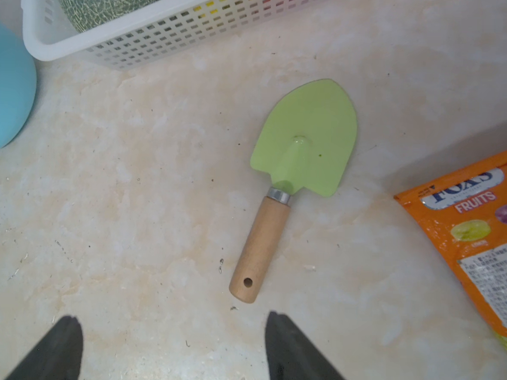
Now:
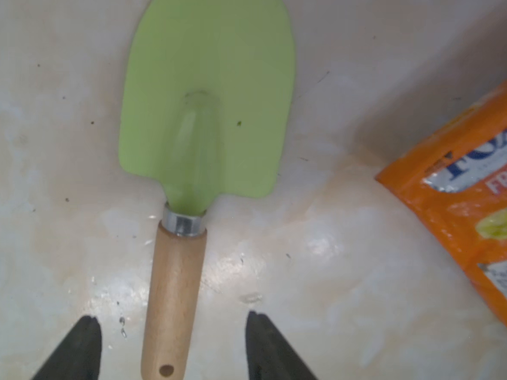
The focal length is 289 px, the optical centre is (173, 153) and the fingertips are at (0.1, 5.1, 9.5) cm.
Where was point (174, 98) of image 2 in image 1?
[287, 136]
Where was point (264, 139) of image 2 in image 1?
[333, 167]
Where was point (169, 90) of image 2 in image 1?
[286, 133]
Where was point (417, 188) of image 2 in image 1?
[416, 204]
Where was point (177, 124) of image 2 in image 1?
[286, 148]
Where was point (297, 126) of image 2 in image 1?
[354, 169]
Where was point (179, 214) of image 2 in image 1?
[278, 190]
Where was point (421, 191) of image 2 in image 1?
[419, 206]
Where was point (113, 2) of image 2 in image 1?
[266, 93]
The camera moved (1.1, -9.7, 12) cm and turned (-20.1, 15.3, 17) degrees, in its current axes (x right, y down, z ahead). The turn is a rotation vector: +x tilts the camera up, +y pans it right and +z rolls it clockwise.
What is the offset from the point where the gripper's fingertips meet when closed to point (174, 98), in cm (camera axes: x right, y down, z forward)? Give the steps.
Match in image 1: (287, 136)
Lens distortion: small
Without the rotation = (287, 136) rotated by (20.1, -15.3, -17) degrees = (186, 10)
Parallax in y = 10 − 98 = -88 px
Pixels from centre = 10 − 153 = -143 px
Depth = (focal length × move down − pixels from centre × move ahead) / parallax = (289 × (-9.7) − (-143) × 12) / (-88) = (-2803.3 − (-1716)) / (-88) = -1087.3 / (-88) = 12.4 cm
Right of the camera = (x − centre x) × depth / focal length = (174 − 173) × 12.4 / 289 = 0.0 cm
Down from the camera = (y − centre y) × depth / focal length = (98 − 153) × 12.4 / 289 = -2.4 cm
From the fingertips = (right, down, depth) − fingertips = (0.0, -2.4, 12.4) − (0.1, 5.1, 9.5) = (-0.1, -7.5, 2.9) cm
Would the fingertips close on that exact spot? no
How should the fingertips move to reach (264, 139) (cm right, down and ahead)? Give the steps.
Match in image 1: (333, 167)
Lens distortion: small
Without the rotation = (333, 167) rotated by (20.1, -15.3, -17) degrees = (233, 32)
Parallax in y = 32 − 139 = -107 px
Pixels from centre = 32 − 153 = -121 px
Depth = (focal length × move down − pixels from centre × move ahead) / parallax = (289 × (-9.7) − (-121) × 12) / (-107) = (-2803.3 − (-1452)) / (-107) = -1351.3 / (-107) = 12.6 cm
Right of the camera = (x − centre x) × depth / focal length = (264 − 173) × 12.6 / 289 = 4.0 cm
Down from the camera = (y − centre y) × depth / focal length = (139 − 153) × 12.6 / 289 = -0.6 cm
From the fingertips = (right, down, depth) − fingertips = (4.0, -0.6, 12.6) − (0.1, 5.1, 9.5) = (3.9, -5.7, 3.1) cm
Would the fingertips close on that exact spot? no
